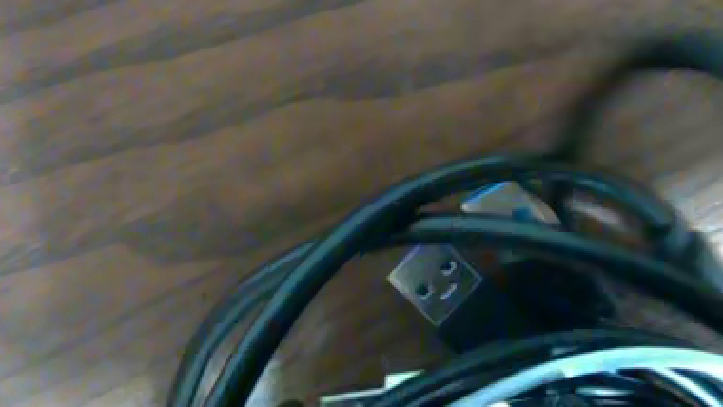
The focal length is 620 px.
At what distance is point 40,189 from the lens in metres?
0.110

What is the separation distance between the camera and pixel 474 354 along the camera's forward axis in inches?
4.11

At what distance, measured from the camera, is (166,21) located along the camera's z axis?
0.107 m

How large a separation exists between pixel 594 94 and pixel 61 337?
10.5cm

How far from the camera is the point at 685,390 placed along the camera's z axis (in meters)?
0.104

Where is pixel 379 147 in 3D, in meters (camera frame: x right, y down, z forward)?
(0.003, -0.010, 0.111)

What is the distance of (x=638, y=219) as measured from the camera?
0.377ft

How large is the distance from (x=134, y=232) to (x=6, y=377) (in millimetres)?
34

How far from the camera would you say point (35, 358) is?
114 millimetres

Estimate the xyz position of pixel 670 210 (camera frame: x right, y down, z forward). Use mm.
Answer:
(60, 1, 115)

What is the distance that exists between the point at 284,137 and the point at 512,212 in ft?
0.141

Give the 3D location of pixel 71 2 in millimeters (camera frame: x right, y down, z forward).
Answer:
(-47, -33, 105)

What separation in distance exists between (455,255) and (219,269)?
0.042 m

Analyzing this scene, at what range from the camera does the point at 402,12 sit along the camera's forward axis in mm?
108

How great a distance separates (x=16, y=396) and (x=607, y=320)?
4.31 inches

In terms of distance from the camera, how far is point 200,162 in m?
0.110

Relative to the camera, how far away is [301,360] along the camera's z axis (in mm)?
116

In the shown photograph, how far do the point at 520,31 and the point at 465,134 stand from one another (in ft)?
0.069
